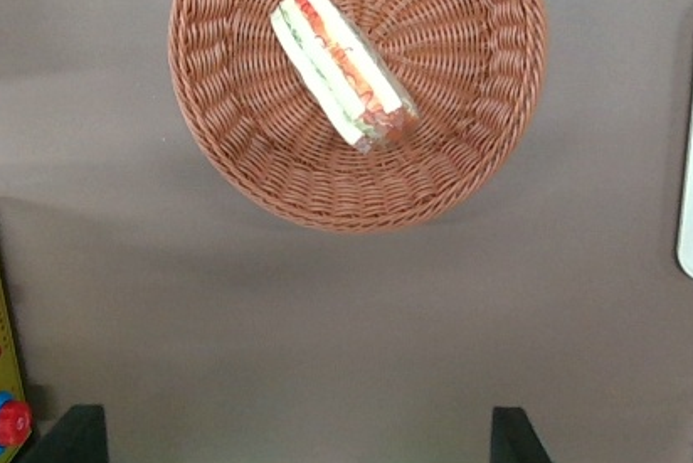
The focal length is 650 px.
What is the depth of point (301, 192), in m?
0.56
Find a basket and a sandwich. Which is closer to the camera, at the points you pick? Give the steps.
Basket: at (483, 123), depth ≈ 54.4 cm
Sandwich: at (343, 66), depth ≈ 46.6 cm
Compare the depths: 46.6 < 54.4
Closer to the camera: sandwich
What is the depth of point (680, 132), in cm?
57.6
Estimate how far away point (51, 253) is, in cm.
62.4
